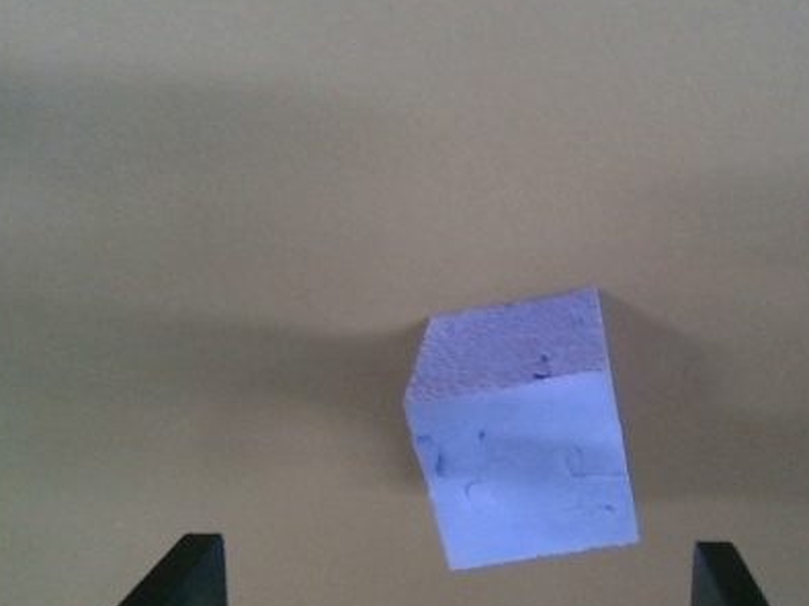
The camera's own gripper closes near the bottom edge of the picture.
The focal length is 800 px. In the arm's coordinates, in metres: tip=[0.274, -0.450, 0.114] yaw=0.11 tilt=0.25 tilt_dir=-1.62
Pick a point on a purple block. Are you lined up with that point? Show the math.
Purple block: pixel (525, 437)
Where the gripper would land: (481, 429)
Offset right in the picture: about 0.012 m
Offset up in the picture: about -0.002 m
Picture right, in the arm's axes = (cos(yaw), sin(yaw)) = (cos(0.11), sin(0.11)) = (0.994, 0.110)
Picture up, in the arm's axes = (-sin(yaw), cos(yaw)) = (-0.110, 0.994)
Move = offset right * picture right + offset up * picture up = 0.012 * (0.994, 0.110) + (-0.002) * (-0.110, 0.994) = (0.012, -0.001) m
Goal = tip + move = (0.274, -0.450) + (0.012, -0.001) = (0.286, -0.451) m
Distance to move = sqrt(0.012^2 + (-0.001)^2) = 0.012 m
Lined up (within 0.02 m)? 0.012 < 0.02, so yes
